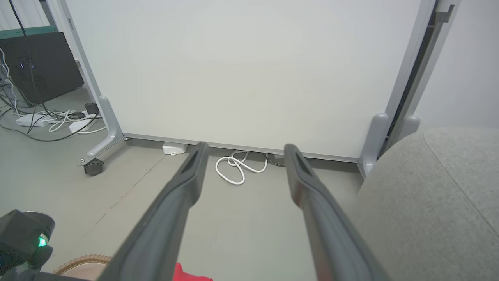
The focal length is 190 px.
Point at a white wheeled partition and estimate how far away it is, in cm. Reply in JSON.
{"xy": [241, 70], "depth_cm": 54.3}
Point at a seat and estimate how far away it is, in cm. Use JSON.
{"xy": [429, 195], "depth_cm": 19.7}
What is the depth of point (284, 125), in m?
0.61
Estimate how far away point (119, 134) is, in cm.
79.1
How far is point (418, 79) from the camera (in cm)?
45.4
